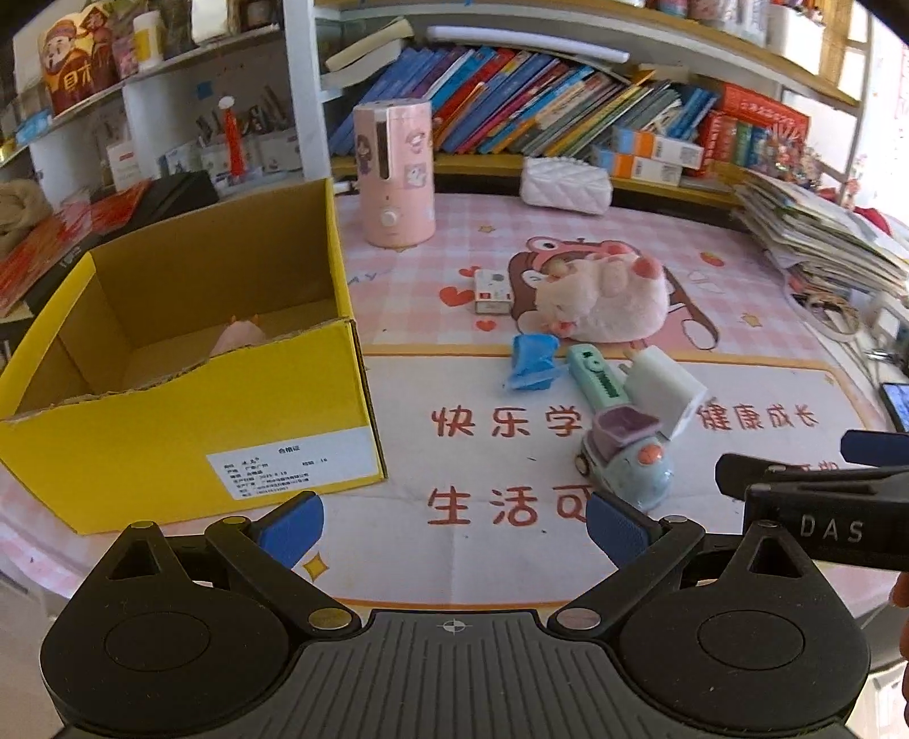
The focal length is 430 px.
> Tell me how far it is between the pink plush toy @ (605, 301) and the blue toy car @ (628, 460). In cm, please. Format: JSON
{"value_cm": 13.5}
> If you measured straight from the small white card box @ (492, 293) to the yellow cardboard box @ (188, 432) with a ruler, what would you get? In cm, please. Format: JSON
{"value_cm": 26.7}
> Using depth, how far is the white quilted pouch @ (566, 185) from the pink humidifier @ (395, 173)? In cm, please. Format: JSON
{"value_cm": 23.9}
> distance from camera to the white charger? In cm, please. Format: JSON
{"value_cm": 24.9}
